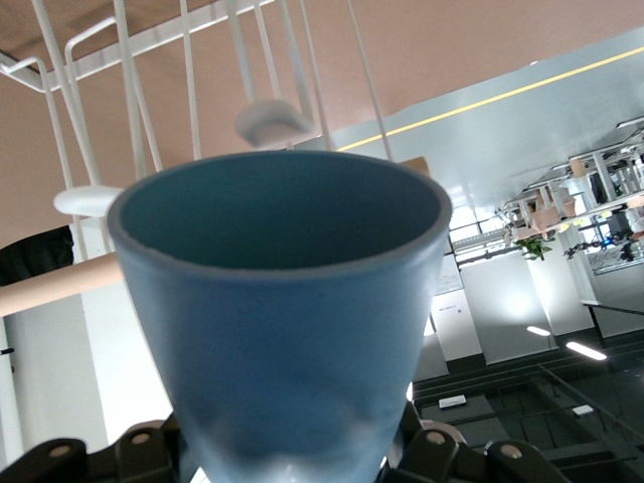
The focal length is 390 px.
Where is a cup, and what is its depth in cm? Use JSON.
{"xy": [283, 322], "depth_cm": 6.8}
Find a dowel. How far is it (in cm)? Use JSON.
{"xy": [50, 287], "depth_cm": 18.4}
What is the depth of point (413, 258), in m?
0.072
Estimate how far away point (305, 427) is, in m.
0.083
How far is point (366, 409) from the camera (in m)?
0.087
